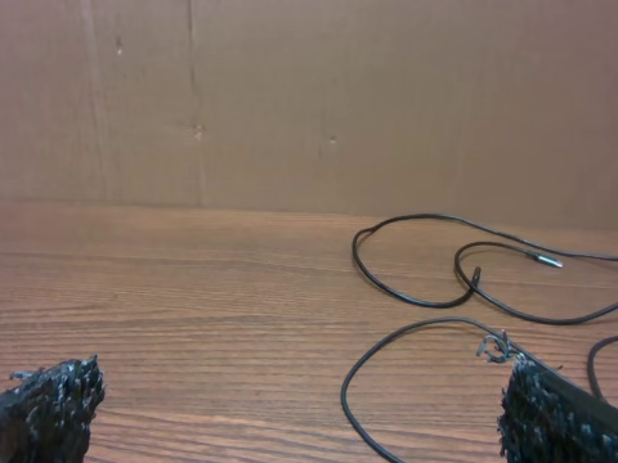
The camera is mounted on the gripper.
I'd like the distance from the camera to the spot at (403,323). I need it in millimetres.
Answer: 404mm
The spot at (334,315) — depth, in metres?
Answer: 0.41m
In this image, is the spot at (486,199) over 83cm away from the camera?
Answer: no
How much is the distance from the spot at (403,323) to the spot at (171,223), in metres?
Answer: 0.35m
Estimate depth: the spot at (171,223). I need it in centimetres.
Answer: 58cm
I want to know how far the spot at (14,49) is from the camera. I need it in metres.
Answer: 0.55m
